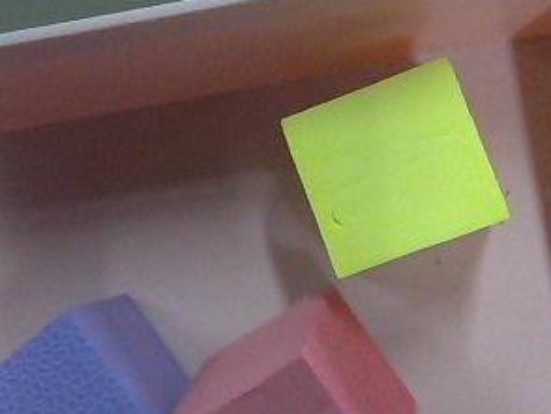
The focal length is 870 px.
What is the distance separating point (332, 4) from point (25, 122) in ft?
0.516

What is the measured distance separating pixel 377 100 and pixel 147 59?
8.3cm

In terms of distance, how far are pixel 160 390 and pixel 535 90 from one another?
18.9 centimetres

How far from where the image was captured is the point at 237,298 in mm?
363

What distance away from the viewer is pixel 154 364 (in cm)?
34.3

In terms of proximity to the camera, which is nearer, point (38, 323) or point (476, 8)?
point (476, 8)

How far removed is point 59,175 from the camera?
0.376 meters

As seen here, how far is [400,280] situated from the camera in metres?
0.353

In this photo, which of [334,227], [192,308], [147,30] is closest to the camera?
[147,30]

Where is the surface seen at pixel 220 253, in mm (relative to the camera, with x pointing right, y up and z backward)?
(-23, -19, -365)

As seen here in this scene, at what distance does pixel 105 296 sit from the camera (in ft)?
1.220

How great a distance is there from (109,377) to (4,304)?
92 mm

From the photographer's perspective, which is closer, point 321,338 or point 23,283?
point 321,338

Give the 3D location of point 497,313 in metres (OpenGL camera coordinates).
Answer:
(0.090, -0.043, -0.347)

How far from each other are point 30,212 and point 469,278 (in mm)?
187

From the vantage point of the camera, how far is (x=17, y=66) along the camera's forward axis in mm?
301

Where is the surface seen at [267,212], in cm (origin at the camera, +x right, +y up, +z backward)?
(-0.3, -0.2, -36.2)

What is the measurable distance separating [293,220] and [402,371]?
7.6 centimetres

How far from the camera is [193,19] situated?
0.276m

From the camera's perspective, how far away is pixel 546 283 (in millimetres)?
344

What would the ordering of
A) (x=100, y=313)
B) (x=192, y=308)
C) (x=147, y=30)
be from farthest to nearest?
(x=192, y=308) → (x=100, y=313) → (x=147, y=30)

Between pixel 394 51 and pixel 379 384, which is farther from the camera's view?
pixel 394 51

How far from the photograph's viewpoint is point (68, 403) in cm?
31.0
